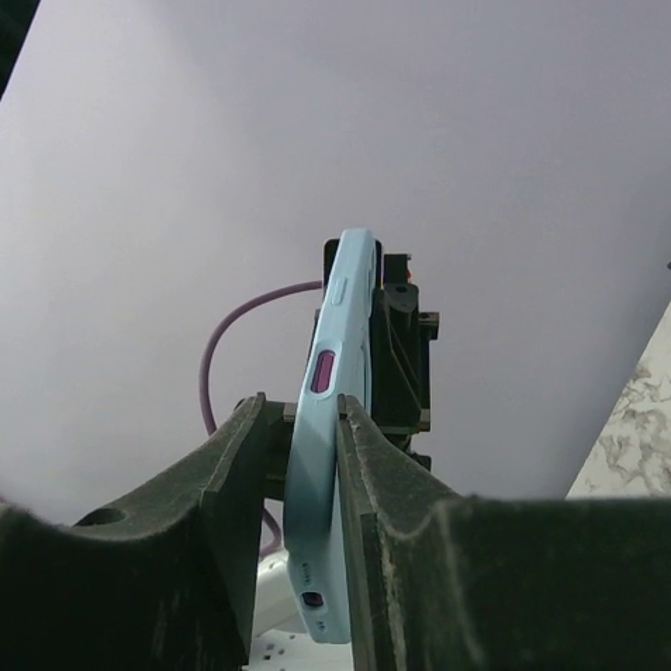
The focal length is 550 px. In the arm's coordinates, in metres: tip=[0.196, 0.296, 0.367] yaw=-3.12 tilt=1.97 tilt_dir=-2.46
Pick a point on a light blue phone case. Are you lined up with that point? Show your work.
Light blue phone case: at (338, 369)
Going straight down, the gripper lands at: (310, 414)
Offset right in the picture ≈ 0.015 m
Offset up in the picture ≈ 0.014 m
Picture right, in the arm's axes = (cos(yaw), sin(yaw)) = (cos(-3.12), sin(-3.12)) = (-1.000, -0.022)
Picture up, in the arm's axes = (-sin(yaw), cos(yaw)) = (0.022, -1.000)
Move = offset right × picture right + offset up × picture up = 0.015 × (-1.000, -0.022) + 0.014 × (0.022, -1.000) = (-0.015, -0.014) m
Goal = tip + move = (0.196, 0.296) + (-0.015, -0.014) = (0.181, 0.282) m
Distance to move = √((-0.015)² + (-0.014)²) = 0.021 m
Lined up (within 0.02 m)? 0.021 ≥ 0.02, so no
